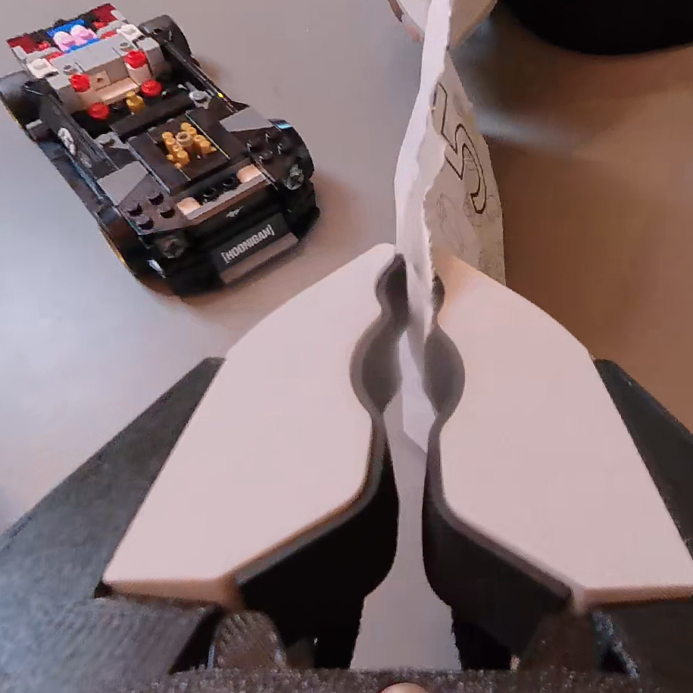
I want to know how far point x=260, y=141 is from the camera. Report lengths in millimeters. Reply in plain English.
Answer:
The distance between the lens and point x=260, y=141 is 229 mm.
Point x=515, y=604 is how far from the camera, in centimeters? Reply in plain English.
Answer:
The depth of point x=515, y=604 is 6.8 cm.
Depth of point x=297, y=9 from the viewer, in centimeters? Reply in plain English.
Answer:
In this image, the depth of point x=297, y=9 is roughly 31.7 cm.
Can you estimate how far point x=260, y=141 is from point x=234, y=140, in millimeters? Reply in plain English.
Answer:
Between point x=234, y=140 and point x=260, y=141, the distance is 10 mm.
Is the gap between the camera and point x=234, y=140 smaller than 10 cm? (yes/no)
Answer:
No.
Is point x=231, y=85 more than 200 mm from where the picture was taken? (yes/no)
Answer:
Yes.
